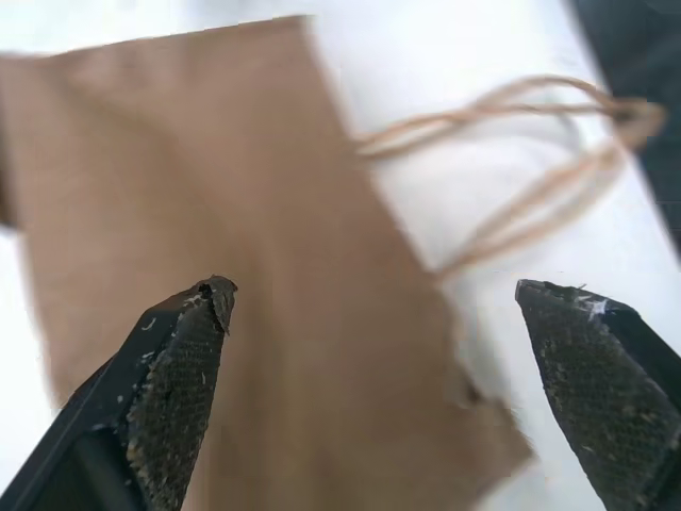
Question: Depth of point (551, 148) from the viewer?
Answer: About 175 mm

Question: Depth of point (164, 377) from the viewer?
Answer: About 66 mm

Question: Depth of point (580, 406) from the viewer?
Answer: About 78 mm

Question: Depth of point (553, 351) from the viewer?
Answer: About 86 mm

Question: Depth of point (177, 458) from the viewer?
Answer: About 69 mm

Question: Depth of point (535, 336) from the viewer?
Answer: About 94 mm

